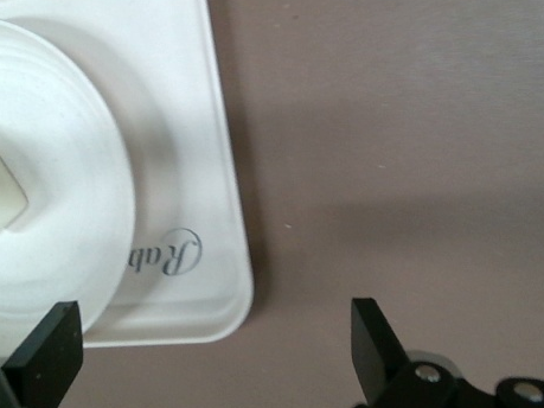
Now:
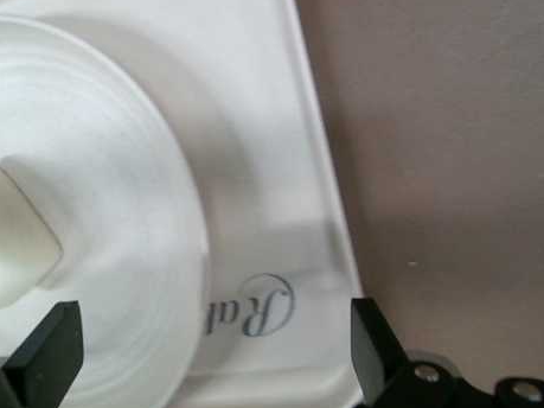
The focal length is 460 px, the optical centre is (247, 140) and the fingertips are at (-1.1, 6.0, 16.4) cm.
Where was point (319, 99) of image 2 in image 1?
[227, 99]
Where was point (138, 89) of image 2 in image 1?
[89, 83]
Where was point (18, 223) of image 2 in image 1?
out of view
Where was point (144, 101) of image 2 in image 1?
[93, 93]
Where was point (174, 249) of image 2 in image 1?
[113, 206]
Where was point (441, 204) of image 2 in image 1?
[311, 183]
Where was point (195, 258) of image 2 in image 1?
[127, 214]
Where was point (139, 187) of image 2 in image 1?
[89, 157]
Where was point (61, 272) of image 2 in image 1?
[25, 218]
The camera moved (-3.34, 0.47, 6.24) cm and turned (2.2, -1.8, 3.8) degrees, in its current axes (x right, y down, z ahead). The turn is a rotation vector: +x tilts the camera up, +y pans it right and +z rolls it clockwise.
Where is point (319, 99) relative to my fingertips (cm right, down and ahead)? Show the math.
In image 1: (227, 99)
Lens distortion: small
Corrected for the turn = (227, 99) rotated by (-2.2, 1.8, -3.8) degrees = (239, 118)
Disparity in x = 239 - 319 = -80 px
Pixels from centre = 239 - 247 = -8 px
Depth = (focal length * move right - pixels from centre * move ahead) / disparity = (460 * (-3.34) - (-8) * 6.24) / (-80) = (-1536.4 - (-49.92)) / (-80) = -1486.48 / (-80) = 18.6 cm
Right of the camera = (x - centre x) * depth / focal length = (319 - 247) * 18.6 / 460 = 2.9 cm
Down from the camera = (y - centre y) * depth / focal length = (99 - 140) * 18.6 / 460 = -1.7 cm
Offset = (right, down, depth) - fingertips = (2.9, -1.7, 18.6) - (-1.1, 6.0, 16.4) = (4.0, -7.7, 2.2) cm
Between the fingers? no
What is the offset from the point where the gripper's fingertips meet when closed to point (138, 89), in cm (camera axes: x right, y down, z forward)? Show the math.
In image 1: (89, 83)
Lens distortion: small
Corrected for the turn = (89, 83) rotated by (-2.2, 1.8, -3.8) degrees = (103, 111)
Disparity in x = 103 - 138 = -35 px
Pixels from centre = 103 - 247 = -144 px
Depth = (focal length * move right - pixels from centre * move ahead) / disparity = (460 * (-3.34) - (-144) * 6.24) / (-35) = (-1536.4 - (-898.56)) / (-35) = -637.84 / (-35) = 18.2 cm
Right of the camera = (x - centre x) * depth / focal length = (138 - 247) * 18.2 / 460 = -4.3 cm
Down from the camera = (y - centre y) * depth / focal length = (89 - 140) * 18.2 / 460 = -2.0 cm
Offset = (right, down, depth) - fingertips = (-4.3, -2.0, 18.2) - (-1.1, 6.0, 16.4) = (-3.2, -8.0, 1.8) cm
Between the fingers? no
